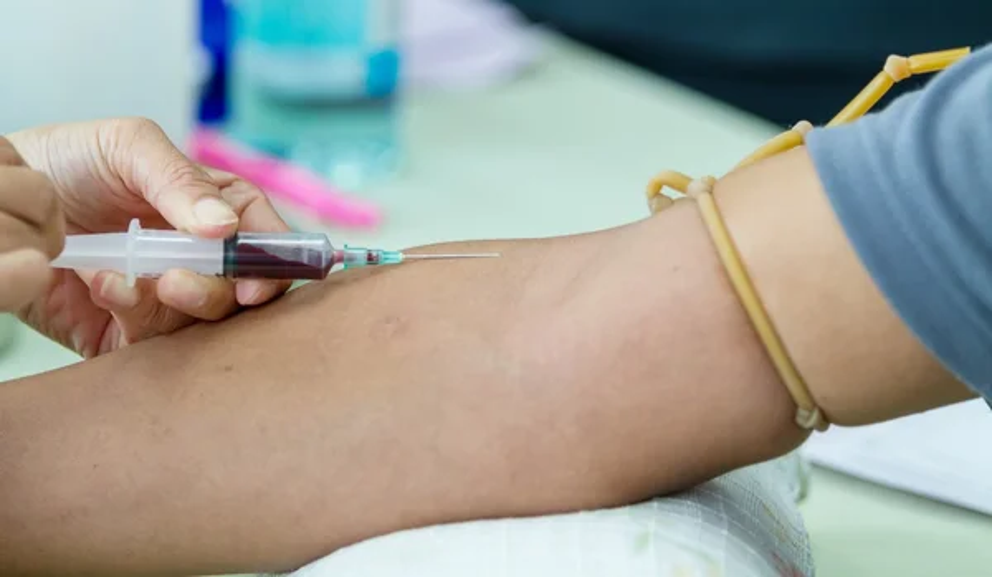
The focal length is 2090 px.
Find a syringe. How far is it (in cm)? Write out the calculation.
Location: (224, 253)
Endpoints: (62, 253), (491, 257)
Size in pixels = sqrt((491 - 62)**2 + (257 - 253)**2) = 429 px
True size ~ 13.3 cm
Depth = focal length * true size / size in pixels = 2090 * 13.3 / 429 = 64.8 cm
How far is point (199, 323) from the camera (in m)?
0.671
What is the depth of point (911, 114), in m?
0.566
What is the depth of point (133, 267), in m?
0.641
